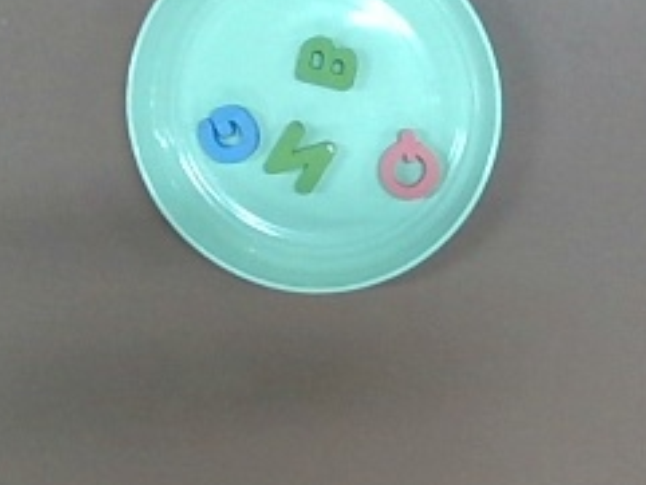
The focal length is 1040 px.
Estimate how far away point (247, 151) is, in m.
0.570
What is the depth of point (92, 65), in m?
0.571
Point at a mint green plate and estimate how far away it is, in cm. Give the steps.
Pixel: (312, 62)
Edges: (127, 104), (499, 104)
Apparent size = 499 - 127 = 372 px
Physical size: about 19.7 cm
Distance = focal length * physical size / apparent size = 1040 * 19.7 / 372 = 55.1 cm
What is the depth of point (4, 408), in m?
0.608
